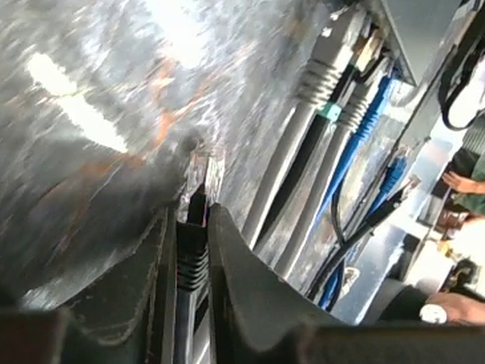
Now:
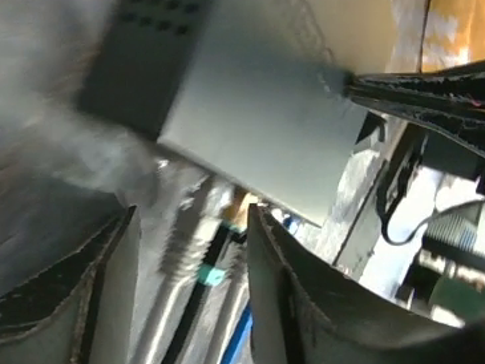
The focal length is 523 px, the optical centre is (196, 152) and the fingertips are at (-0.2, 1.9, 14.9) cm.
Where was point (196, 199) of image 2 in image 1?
[334, 29]
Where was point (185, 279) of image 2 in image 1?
[316, 106]
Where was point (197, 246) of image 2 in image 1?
[332, 75]
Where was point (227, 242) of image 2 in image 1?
[349, 80]
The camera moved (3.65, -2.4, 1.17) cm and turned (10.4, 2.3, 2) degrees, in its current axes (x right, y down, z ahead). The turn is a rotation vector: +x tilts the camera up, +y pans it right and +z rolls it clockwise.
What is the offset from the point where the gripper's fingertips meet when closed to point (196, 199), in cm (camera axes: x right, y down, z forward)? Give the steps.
Match in image 1: (334, 29)
Lens distortion: small
Without the rotation = (334, 29) rotated by (-10.4, -2.3, -2) degrees = (306, 123)
Shift in x = 306 - 196 = 110 px
Pixels from centre = 306 - 196 = 110 px
Depth = (focal length · move right - pixels from centre · move ahead) / shift = (523 · 3.65 - 110 · 1.17) / 110 = (1908.95 - 128.7) / 110 = 1780.25 / 110 = 16.2 cm
Right of the camera = (x - centre x) · depth / focal length = (196 - 196) · 16.2 / 523 = 0.0 cm
Down from the camera = (y - centre y) · depth / focal length = (199 - 152) · 16.2 / 523 = 1.5 cm
From the fingertips = (right, down, depth) - fingertips = (0.0, 1.5, 16.2) - (-0.2, 1.9, 14.9) = (0.2, -0.4, 1.3) cm
Between the fingers? maybe
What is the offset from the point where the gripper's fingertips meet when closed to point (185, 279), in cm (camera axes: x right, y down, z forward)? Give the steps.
Match in image 1: (316, 106)
Lens distortion: small
Without the rotation = (316, 106) rotated by (-10.4, -2.3, -2) degrees = (294, 197)
Shift in x = 294 - 185 = 109 px
Pixels from centre = 294 - 196 = 98 px
Depth = (focal length · move right - pixels from centre · move ahead) / shift = (523 · 3.65 - 98 · 1.17) / 109 = (1908.95 - 114.66) / 109 = 1794.29 / 109 = 16.5 cm
Right of the camera = (x - centre x) · depth / focal length = (185 - 196) · 16.5 / 523 = -0.3 cm
Down from the camera = (y - centre y) · depth / focal length = (279 - 152) · 16.5 / 523 = 4.0 cm
From the fingertips = (right, down, depth) - fingertips = (-0.3, 4.0, 16.5) - (-0.2, 1.9, 14.9) = (-0.1, 2.1, 1.6) cm
Between the fingers? no
